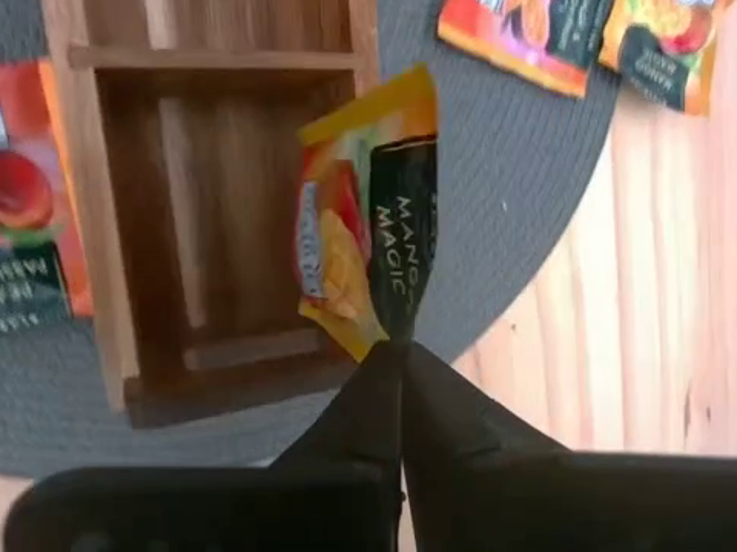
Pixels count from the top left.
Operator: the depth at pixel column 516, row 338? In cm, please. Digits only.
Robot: 23.5
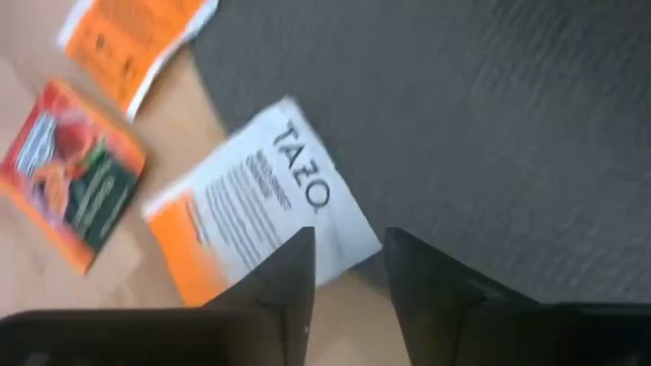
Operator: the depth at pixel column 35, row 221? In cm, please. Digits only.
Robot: 15.9
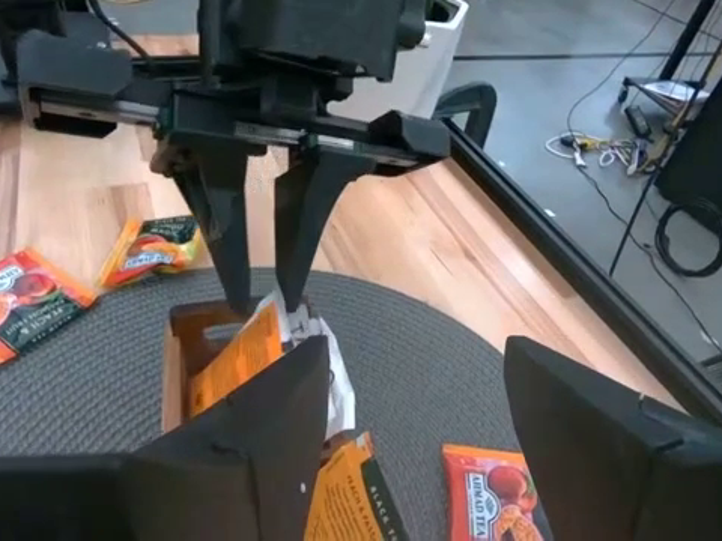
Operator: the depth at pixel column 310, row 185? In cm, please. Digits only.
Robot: 21.9
